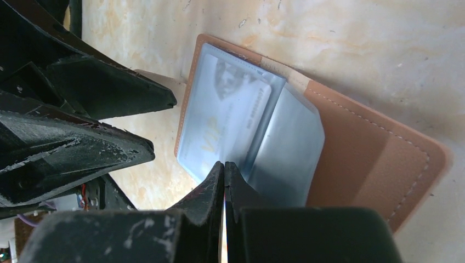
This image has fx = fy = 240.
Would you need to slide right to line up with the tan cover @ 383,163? yes
